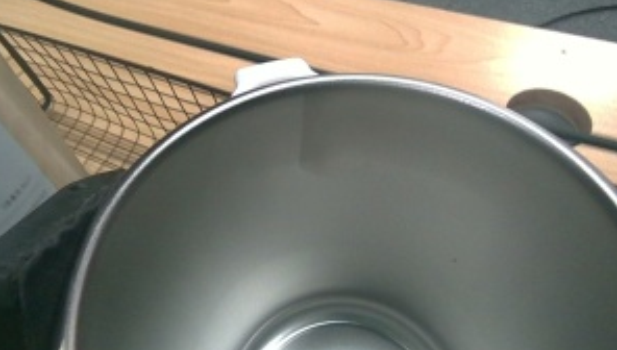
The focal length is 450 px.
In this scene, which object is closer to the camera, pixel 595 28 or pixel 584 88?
pixel 584 88

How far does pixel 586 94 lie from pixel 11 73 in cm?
31.7

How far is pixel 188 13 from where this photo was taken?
1.235 feet

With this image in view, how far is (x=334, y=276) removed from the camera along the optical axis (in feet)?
0.323

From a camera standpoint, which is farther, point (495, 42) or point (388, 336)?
point (495, 42)

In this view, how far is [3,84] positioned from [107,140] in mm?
154

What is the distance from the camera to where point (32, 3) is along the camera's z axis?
0.404 metres

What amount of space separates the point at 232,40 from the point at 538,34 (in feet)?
0.748

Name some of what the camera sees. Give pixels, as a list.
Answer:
- stainless steel cup (378, 228)

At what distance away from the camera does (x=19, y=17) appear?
392 mm

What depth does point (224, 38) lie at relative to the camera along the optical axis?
355 millimetres

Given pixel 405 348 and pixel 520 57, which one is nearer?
pixel 405 348

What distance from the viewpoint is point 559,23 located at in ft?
4.159

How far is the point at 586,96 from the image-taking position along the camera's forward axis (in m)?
0.292

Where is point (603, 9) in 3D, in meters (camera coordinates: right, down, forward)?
(0.837, -0.471, 1.288)

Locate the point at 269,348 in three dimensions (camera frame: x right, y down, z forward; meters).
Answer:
(-0.009, 0.038, 0.100)

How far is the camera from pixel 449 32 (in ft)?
1.112

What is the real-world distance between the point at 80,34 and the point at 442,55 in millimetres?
293
